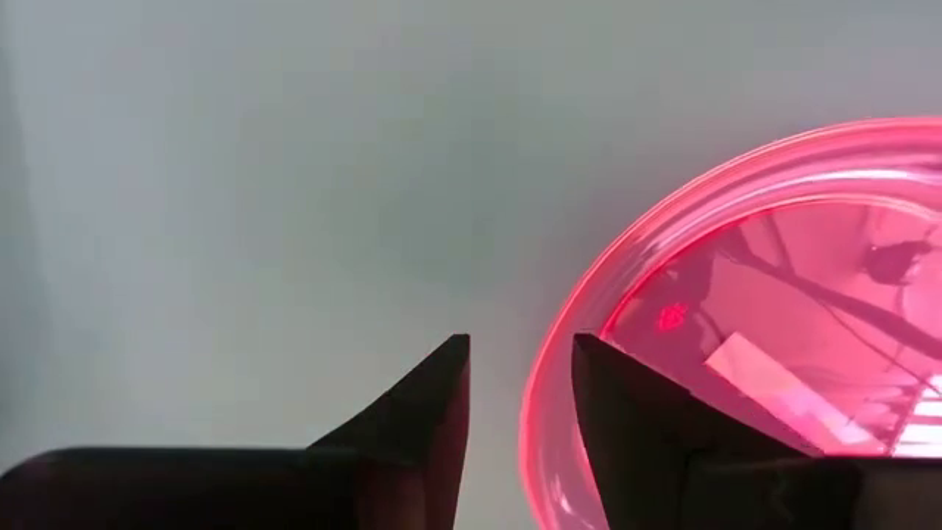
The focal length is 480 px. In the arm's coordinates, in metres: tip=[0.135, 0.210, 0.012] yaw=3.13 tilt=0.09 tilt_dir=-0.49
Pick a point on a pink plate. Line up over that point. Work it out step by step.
Pink plate: at (766, 324)
Where the gripper would land: (518, 320)
Gap right in the picture ~ 0.062 m
Gap up in the picture ~ 0.003 m
Picture right, in the arm's axes = (cos(yaw), sin(yaw)) = (cos(3.13), sin(3.13)) = (-1.000, 0.012)
Picture up, in the arm's axes = (-sin(yaw), cos(yaw)) = (-0.012, -1.000)
Move = gap right * picture right + gap up * picture up = 0.062 * (-1.000, 0.012) + 0.003 * (-0.012, -1.000) = (-0.062, -0.002) m
Target = tip + move = (0.135, 0.210) + (-0.062, -0.002) = (0.073, 0.208) m
Length of the move = sqrt((-0.062)**2 + (-0.002)**2) = 0.062 m
Lined up to begin with (within 0.02 m)? 0.062 >= 0.02, so no
